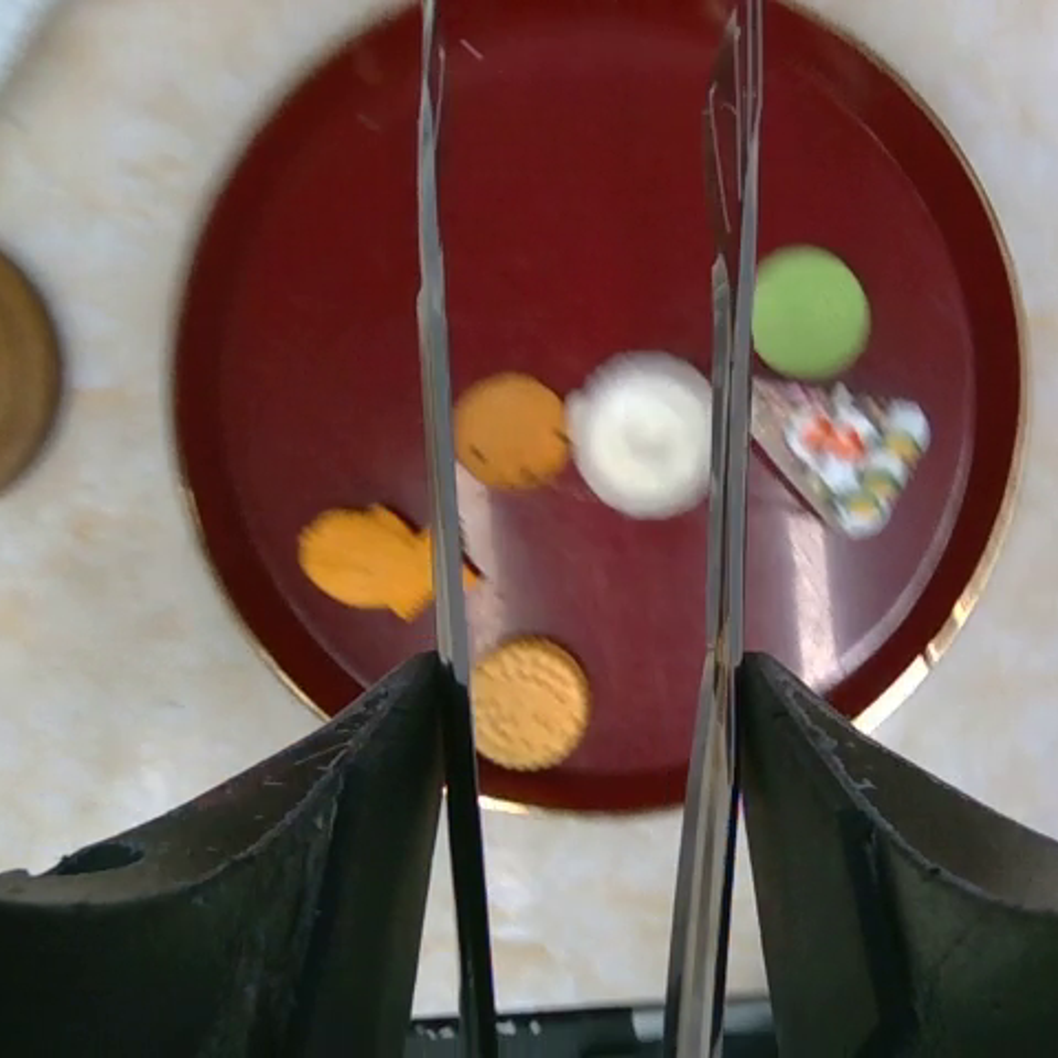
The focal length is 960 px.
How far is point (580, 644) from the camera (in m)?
0.36
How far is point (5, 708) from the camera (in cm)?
37.3
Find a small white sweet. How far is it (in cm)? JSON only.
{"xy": [640, 406], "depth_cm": 32.9}
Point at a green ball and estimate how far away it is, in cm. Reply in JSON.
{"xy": [807, 292], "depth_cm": 34.4}
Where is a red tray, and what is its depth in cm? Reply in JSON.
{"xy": [574, 208], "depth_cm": 35.0}
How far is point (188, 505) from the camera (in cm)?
34.0
